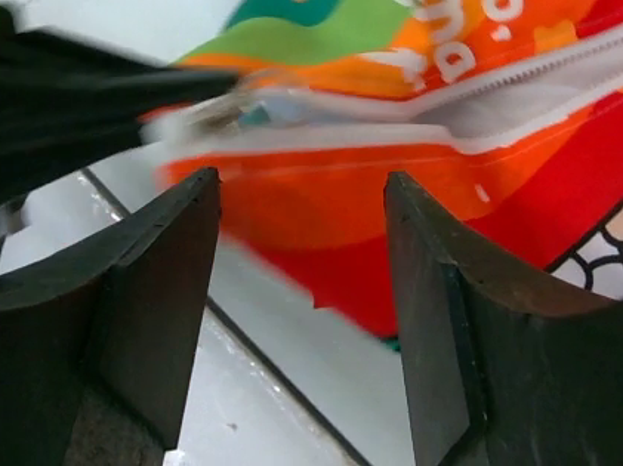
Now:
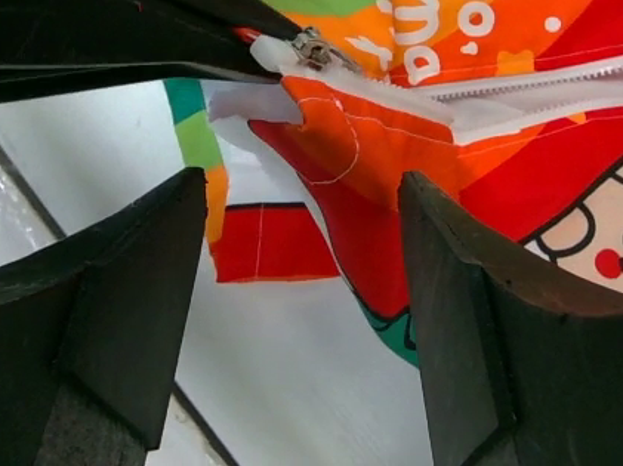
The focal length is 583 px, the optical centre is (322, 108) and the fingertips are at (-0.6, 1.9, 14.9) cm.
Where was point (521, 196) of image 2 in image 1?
[577, 188]
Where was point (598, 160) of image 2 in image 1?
out of view
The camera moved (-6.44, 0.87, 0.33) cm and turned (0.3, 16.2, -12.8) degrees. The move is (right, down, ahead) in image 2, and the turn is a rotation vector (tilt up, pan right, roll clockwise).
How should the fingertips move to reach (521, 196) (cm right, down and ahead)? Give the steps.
In image 1: (577, 188)
Lens distortion: small
With the camera's turn undone = (577, 188) rotated by (-0.3, -16.2, 12.8) degrees = (377, 218)
Shift in x = 377 − 521 = -144 px
Pixels from centre = 377 − 322 = 55 px
Depth = (focal length × move right − pixels from centre × move ahead) ÷ shift = (583 × (-6.44) − 55 × 0.33) ÷ (-144) = (-3754.52 − 18.15) ÷ (-144) = -3772.67 ÷ (-144) = 26.2 cm
Right of the camera = (x − centre x) × depth ÷ focal length = (521 − 322) × 26.2 ÷ 583 = 8.9 cm
Down from the camera = (y − centre y) × depth ÷ focal length = (196 − 108) × 26.2 ÷ 583 = 4.0 cm
Offset = (right, down, depth) − fingertips = (8.9, 4.0, 26.2) − (-0.6, 1.9, 14.9) = (9.5, 2.1, 11.3) cm
Would closing now pinch that exact spot? no
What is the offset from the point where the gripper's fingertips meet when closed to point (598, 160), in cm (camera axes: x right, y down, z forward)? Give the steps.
In image 1: out of view, so can't triangulate
Depth ≈ 26.6 cm
Right of the camera = (x − centre x) × depth ÷ focal length = (598 − 322) × 26.6 ÷ 583 = 12.6 cm
Down from the camera = (y − centre y) × depth ÷ focal length = (160 − 108) × 26.6 ÷ 583 = 2.4 cm
Offset = (right, down, depth) − fingertips = (12.6, 2.4, 26.6) − (-0.6, 1.9, 14.9) = (13.2, 0.5, 11.7) cm
Would closing now pinch that exact spot? no
